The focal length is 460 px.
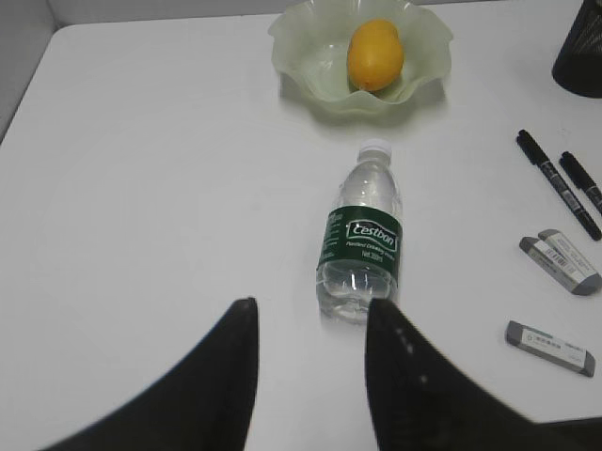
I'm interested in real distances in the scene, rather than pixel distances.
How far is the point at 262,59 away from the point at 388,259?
0.354m

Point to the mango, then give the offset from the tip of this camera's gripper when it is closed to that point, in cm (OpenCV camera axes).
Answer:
(375, 54), offset (7.9, -20.3, 38.6)

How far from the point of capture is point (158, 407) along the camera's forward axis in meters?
0.072

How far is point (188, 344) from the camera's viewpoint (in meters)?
0.360

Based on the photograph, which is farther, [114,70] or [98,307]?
[114,70]

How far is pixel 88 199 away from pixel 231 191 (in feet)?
0.454

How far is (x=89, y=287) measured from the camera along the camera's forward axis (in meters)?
0.393

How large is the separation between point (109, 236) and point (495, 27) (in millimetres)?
554

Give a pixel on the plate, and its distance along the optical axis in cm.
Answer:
(301, 57), 56.9 cm

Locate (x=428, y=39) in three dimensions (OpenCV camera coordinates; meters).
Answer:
(0.148, -0.197, 0.542)

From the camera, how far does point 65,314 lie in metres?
0.378

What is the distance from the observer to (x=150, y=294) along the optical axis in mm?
388

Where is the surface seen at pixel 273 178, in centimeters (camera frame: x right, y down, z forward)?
(-2.8, -3.1, 46.7)

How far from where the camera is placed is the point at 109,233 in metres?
0.427

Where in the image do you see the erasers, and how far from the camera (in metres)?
[562, 260], 0.384 metres

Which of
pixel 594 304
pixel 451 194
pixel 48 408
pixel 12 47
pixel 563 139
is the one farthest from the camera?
pixel 12 47

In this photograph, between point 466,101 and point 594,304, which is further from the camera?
point 466,101

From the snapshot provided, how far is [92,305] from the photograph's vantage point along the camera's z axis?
0.383 m

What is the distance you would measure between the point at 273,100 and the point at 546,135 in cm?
30.3

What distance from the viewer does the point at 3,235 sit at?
428mm
